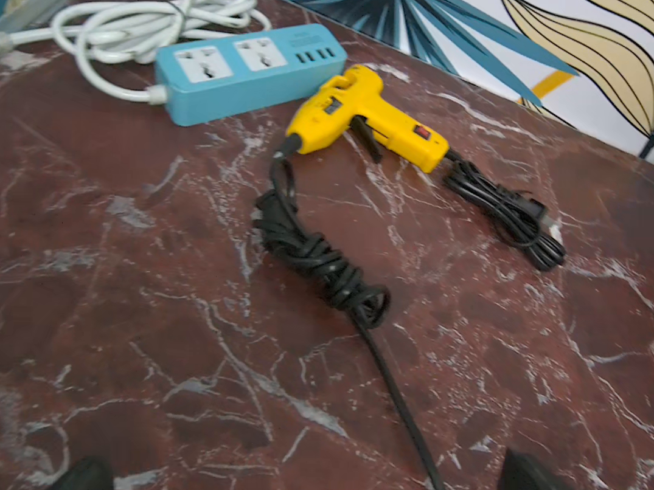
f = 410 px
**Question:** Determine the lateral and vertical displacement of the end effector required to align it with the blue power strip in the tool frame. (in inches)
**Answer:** 2 inches left, 2 inches up

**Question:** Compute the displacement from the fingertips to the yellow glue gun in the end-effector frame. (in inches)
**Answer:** 1 inch right, 1 inch up, 11 inches forward

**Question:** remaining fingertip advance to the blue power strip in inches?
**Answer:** 11 inches

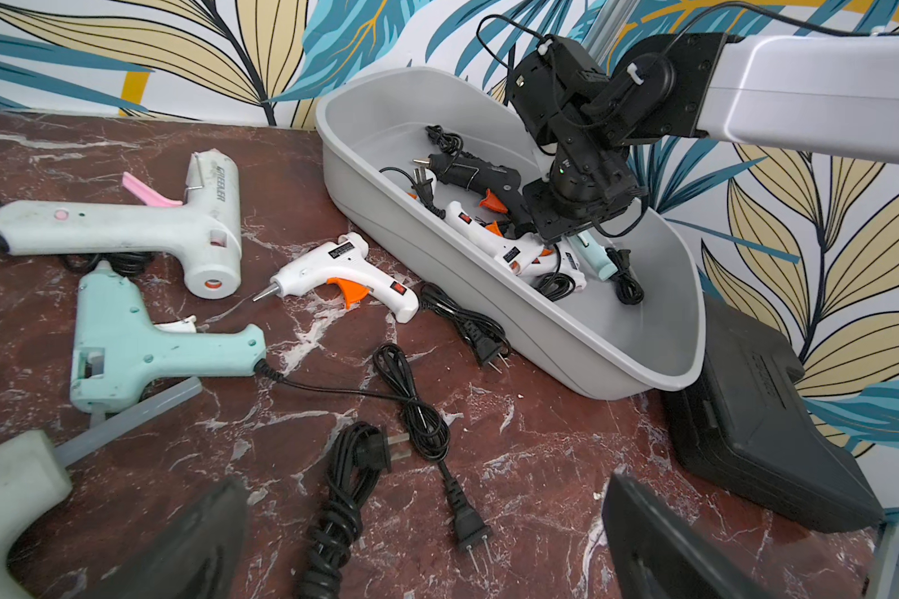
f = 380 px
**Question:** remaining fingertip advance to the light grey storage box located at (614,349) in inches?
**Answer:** 8 inches

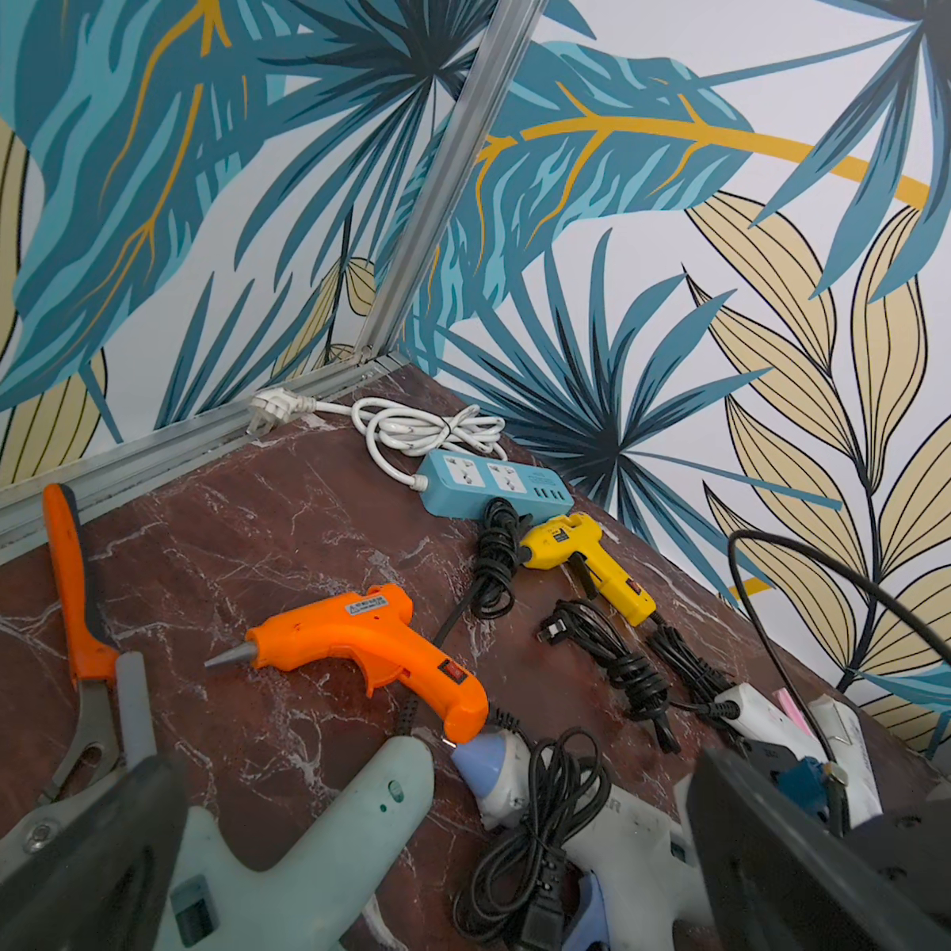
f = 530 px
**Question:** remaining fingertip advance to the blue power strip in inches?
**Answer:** 14 inches

